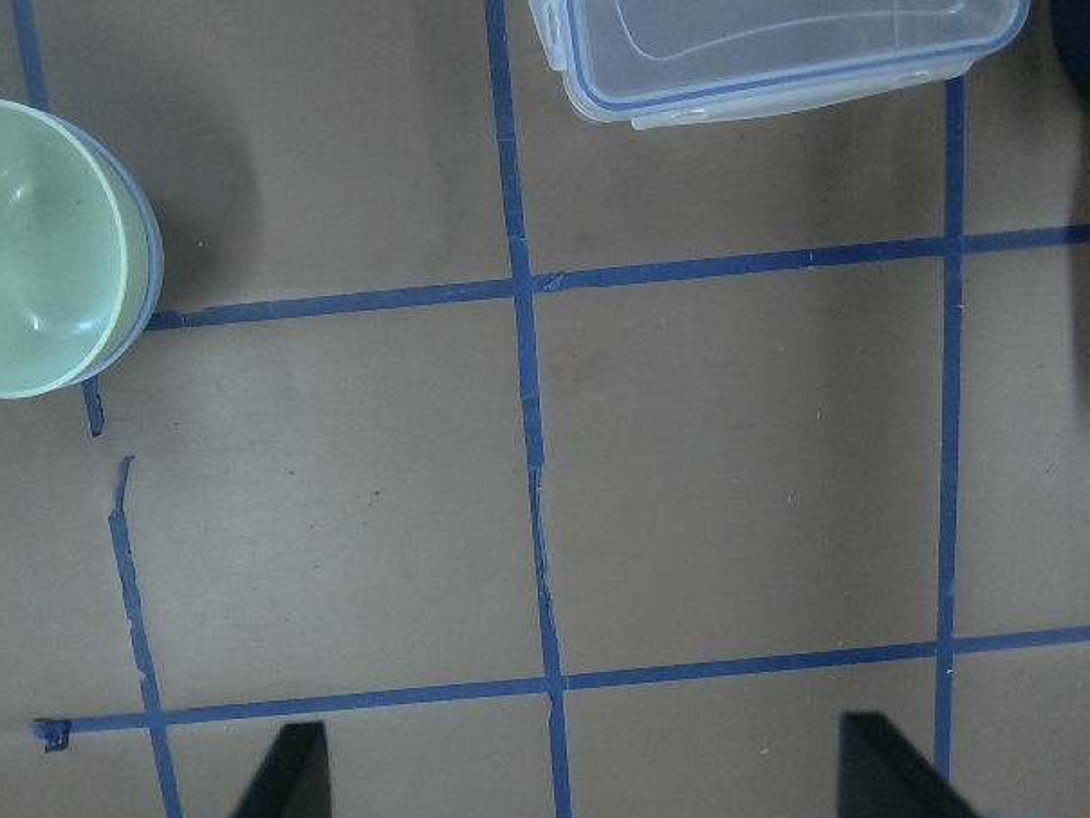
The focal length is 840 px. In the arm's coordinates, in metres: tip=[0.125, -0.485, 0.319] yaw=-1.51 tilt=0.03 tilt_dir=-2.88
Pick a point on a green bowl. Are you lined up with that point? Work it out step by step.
Green bowl: pixel (46, 257)
Where the gripper would land: (534, 453)
Gap right in the image ≈ -0.260 m
Gap up in the image ≈ 0.115 m
Image right, in the arm's axes = (cos(yaw), sin(yaw)) = (cos(-1.51), sin(-1.51)) = (0.061, -0.998)
Image up, in the arm's axes = (-sin(yaw), cos(yaw)) = (0.998, 0.061)
Move = gap right * image right + gap up * image up = -0.260 * (0.061, -0.998) + 0.115 * (0.998, 0.061) = (0.099, 0.266) m
Goal = tip + move = (0.125, -0.485) + (0.099, 0.266) = (0.224, -0.219) m
Length of the move = sqrt(0.099^2 + 0.266^2) = 0.284 m
Lined up (within 0.02 m)? 0.284 >= 0.02, so no
